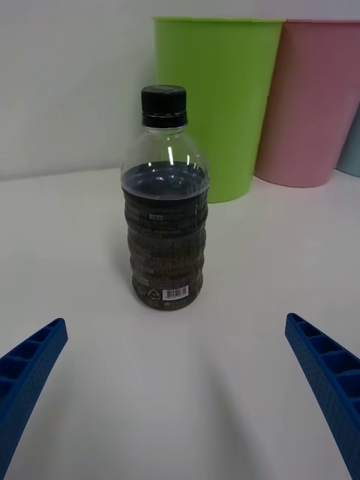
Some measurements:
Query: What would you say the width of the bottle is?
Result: 62 mm.
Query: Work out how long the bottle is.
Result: 183 mm.
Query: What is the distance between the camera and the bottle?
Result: 202 mm.
